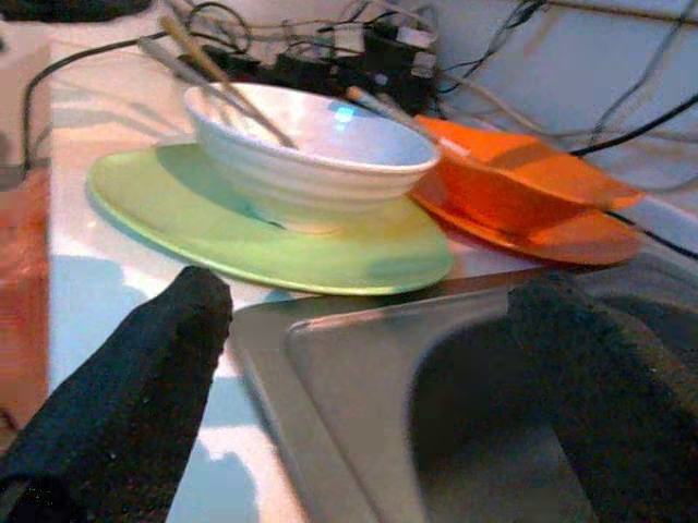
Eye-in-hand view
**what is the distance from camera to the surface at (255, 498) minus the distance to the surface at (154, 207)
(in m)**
Approximately -0.120 m.

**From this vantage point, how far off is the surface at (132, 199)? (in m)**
Somewhere near 0.257 m.

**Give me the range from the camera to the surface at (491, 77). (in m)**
Somewhere near 0.624 m.

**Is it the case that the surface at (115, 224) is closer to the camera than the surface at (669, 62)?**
Yep.

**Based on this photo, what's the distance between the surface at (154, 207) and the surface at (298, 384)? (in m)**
0.146 m or so.

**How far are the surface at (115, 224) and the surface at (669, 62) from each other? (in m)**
Approximately 0.509 m.

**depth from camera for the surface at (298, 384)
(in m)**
0.180 m or so.

